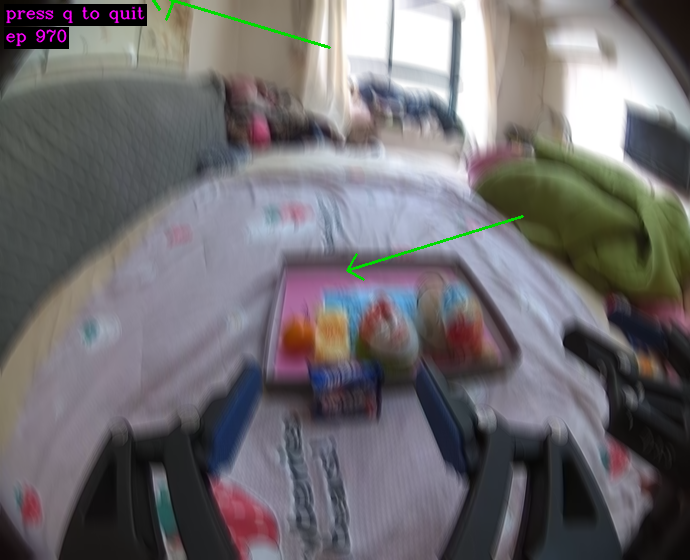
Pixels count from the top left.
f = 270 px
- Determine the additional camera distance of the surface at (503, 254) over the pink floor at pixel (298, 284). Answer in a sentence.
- Behind the pink floor at pixel (298, 284), at a greater camera distance, sits the surface at (503, 254), by 110 mm.
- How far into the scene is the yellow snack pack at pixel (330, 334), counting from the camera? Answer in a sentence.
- From where the picture was taken, the yellow snack pack at pixel (330, 334) is about 290 mm away.
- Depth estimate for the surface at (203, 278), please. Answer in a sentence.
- Measured from the camera, the surface at (203, 278) is 393 mm away.
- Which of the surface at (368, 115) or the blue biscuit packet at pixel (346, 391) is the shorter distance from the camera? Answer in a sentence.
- Between the surface at (368, 115) and the blue biscuit packet at pixel (346, 391), the one that comes first in depth is the blue biscuit packet at pixel (346, 391).
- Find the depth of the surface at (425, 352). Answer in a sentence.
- In this image, the depth of the surface at (425, 352) is roughly 299 mm.
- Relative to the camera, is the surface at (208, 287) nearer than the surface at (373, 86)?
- yep
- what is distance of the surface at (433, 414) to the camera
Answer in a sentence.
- From the look of it, the surface at (433, 414) is 90 mm from the camera.
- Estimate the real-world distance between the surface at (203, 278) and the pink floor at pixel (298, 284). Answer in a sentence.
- The pink floor at pixel (298, 284) lies at a distance from the surface at (203, 278) of about 159 mm.
